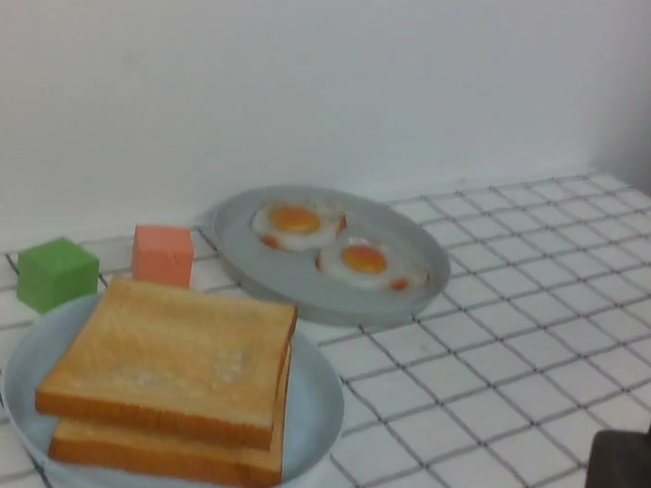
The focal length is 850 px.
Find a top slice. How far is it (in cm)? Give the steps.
Location: (166, 367)
Endpoints: (72, 343), (280, 378)
Apparent size = √((280 − 72)² + (378 − 343)²) = 211 px
Real size ≈ 11.1 cm
Distance from the camera = focal length × real size ÷ apparent size = 850 × 11.1 ÷ 211 = 44.7 cm
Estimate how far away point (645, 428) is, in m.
0.589
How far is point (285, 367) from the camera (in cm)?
49.2
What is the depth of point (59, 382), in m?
0.417
